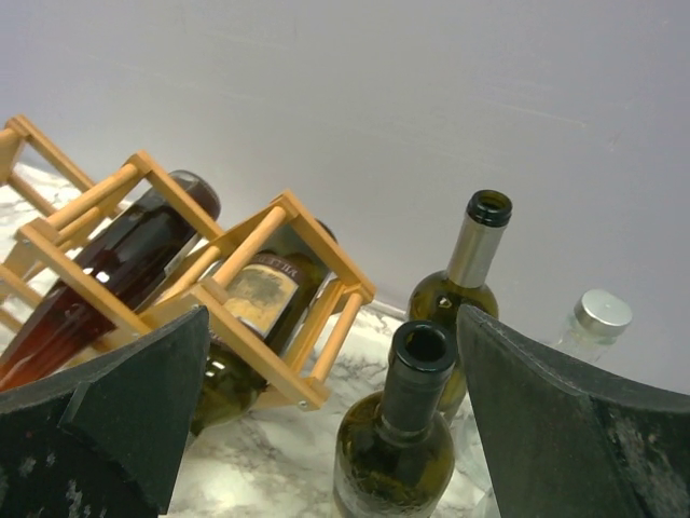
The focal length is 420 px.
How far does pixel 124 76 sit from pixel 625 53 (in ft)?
1.847

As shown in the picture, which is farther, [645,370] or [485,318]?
[645,370]

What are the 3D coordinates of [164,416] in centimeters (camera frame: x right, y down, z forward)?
(-4.9, 4.1, 11.2)

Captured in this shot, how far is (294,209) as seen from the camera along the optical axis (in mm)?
352

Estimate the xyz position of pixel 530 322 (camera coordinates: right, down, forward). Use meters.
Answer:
(0.221, 0.073, 0.509)

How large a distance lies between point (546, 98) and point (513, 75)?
0.034 metres

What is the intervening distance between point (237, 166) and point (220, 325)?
0.337 metres

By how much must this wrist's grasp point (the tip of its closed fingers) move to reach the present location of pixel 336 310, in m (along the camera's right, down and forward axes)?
(-0.005, 0.025, 0.243)

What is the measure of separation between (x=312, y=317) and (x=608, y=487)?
31.4cm

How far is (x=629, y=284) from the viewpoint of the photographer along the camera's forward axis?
42.5 cm

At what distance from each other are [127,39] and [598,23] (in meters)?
0.508

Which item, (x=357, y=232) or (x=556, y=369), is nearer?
(x=556, y=369)

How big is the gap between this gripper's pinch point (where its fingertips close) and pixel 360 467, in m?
0.136

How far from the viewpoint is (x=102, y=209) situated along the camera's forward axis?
0.447 meters

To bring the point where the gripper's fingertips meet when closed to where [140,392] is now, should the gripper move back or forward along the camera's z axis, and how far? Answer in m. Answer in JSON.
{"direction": "back", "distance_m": 0.049}

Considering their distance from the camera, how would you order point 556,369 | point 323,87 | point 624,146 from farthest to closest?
point 323,87 > point 624,146 > point 556,369

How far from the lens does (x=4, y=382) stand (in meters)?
0.319

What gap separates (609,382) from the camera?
3.11 inches

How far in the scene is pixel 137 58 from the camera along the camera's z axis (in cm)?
52.3

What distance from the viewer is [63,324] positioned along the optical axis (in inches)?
13.75

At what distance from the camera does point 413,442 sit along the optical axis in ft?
0.751

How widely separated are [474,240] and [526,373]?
20.3 centimetres

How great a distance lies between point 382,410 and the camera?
22.7 centimetres

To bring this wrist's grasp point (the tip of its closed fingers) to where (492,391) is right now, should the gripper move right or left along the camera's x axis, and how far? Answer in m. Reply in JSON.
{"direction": "right", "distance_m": 0.044}

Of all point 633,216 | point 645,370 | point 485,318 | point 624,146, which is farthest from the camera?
point 645,370

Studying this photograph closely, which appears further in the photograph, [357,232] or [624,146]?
[357,232]

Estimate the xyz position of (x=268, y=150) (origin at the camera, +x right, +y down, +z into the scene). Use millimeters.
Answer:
(-98, -138, 524)
